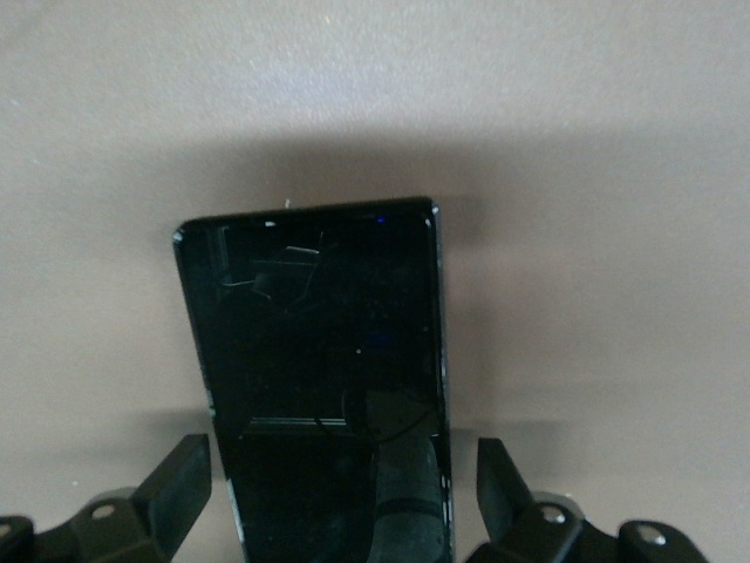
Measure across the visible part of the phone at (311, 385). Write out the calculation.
Real span ≈ 6.9 cm
Endpoints: (208, 391), (445, 379)
Span in pixels = √((445 − 208)² + (391 − 379)²) = 237 px
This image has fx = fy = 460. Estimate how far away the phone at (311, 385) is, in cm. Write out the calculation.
Depth = focal length × real span / span in pixels = 460 × 6.9 / 237 = 13.4 cm
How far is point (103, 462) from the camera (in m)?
0.157
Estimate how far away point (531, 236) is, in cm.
12.9
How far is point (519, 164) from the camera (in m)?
0.123
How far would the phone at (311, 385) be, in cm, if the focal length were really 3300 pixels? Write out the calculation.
Depth = focal length × real span / span in pixels = 3300 × 6.9 / 237 = 96.1 cm
